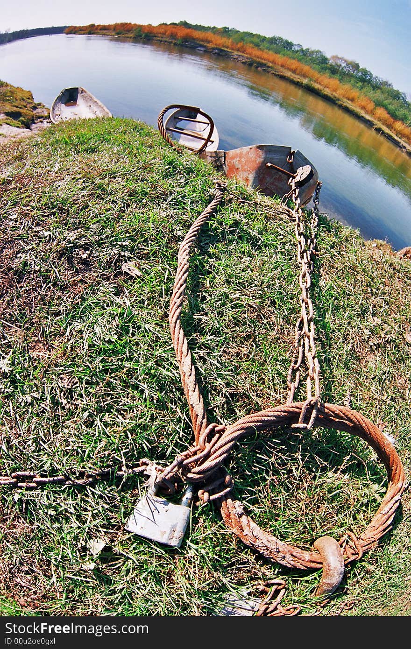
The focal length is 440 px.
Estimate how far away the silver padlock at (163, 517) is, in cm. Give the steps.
Endpoints: (127, 521), (189, 521)
Real span: about 9.9 cm
Apparent span = 189 - 127 = 62 px
Depth = focal length * real span / apparent span = 440 * 9.9 / 62 = 70.3 cm
